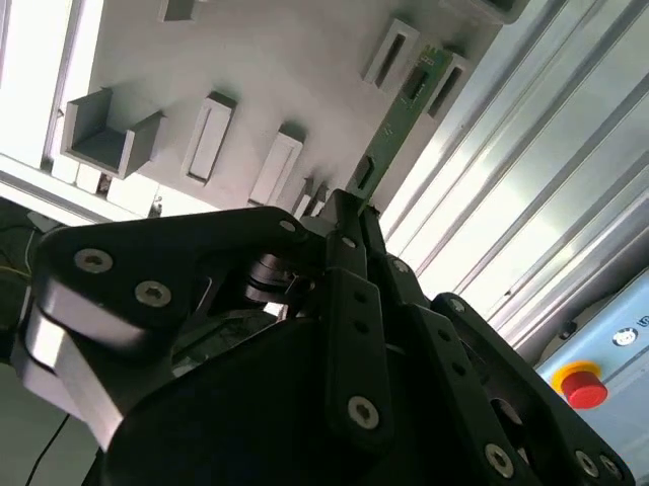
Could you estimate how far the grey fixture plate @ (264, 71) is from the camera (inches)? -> 9.3in.
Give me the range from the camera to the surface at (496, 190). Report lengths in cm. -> 28.1cm.
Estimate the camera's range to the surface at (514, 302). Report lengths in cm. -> 33.1cm.
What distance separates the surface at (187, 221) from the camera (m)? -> 0.094m.
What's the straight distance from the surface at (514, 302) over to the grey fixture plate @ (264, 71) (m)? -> 0.263m.
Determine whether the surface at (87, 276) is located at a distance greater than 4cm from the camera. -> Yep.
